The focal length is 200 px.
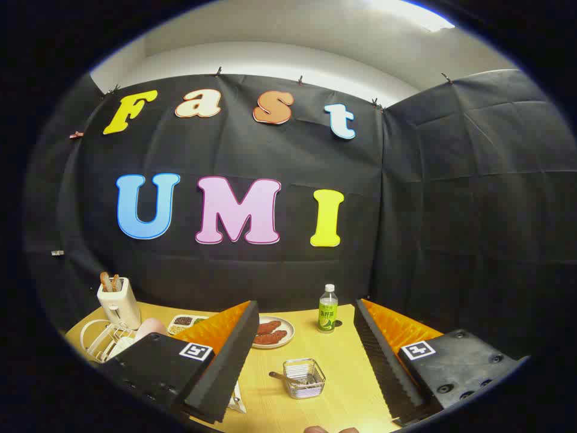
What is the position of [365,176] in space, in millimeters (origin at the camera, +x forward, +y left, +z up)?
(987, -412, 253)

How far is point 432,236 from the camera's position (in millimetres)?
716

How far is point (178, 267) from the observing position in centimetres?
70.1

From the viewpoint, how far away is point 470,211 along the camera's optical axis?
1.793 ft

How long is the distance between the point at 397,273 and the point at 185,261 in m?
1.007

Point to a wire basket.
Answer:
(304, 378)

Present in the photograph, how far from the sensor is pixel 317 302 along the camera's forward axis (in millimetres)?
869

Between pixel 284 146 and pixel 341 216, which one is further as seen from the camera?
pixel 341 216

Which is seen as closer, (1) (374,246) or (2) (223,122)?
(2) (223,122)

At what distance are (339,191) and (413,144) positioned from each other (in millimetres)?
523

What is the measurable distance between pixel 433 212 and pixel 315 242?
58.5 cm

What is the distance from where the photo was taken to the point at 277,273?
822 mm

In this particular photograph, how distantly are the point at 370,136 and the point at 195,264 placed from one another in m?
1.192

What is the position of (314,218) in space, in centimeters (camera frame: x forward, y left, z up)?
(89.4, -11.6, -1.1)

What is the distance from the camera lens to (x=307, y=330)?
57.7 cm

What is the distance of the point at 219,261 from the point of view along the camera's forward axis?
0.756 meters

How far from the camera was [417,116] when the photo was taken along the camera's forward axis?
78.9 cm
